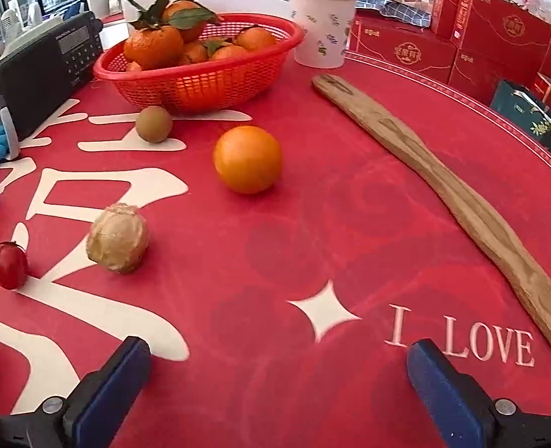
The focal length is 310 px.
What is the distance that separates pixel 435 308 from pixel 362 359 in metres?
0.043

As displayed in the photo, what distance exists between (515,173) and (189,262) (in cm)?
24.2

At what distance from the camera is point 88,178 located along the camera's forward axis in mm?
179

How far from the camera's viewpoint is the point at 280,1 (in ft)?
1.029

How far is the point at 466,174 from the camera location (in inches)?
7.14

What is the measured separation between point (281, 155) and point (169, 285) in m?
0.081

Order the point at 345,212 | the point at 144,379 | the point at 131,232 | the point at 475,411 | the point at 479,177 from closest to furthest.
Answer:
the point at 475,411 → the point at 144,379 → the point at 131,232 → the point at 345,212 → the point at 479,177

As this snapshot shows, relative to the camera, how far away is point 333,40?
0.835 ft

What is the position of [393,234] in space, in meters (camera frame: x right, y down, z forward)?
(0.059, 0.005, 0.147)

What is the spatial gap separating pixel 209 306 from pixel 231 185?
61 mm

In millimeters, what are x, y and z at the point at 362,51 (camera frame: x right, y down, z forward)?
(340, -694, 1064)

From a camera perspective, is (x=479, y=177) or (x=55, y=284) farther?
(x=479, y=177)

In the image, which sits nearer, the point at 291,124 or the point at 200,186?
the point at 200,186

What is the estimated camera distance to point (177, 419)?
0.305ft

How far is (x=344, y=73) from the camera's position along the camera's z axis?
0.274 metres

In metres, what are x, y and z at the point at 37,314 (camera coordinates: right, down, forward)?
(-0.121, 0.042, 0.117)

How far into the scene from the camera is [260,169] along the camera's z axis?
145mm

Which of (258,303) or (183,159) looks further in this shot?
(183,159)

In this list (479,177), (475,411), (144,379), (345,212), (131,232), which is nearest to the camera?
(475,411)

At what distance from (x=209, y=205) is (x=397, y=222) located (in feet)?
0.323

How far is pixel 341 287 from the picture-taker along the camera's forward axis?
0.129 m

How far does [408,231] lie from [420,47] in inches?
47.41

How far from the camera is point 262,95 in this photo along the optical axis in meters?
0.238
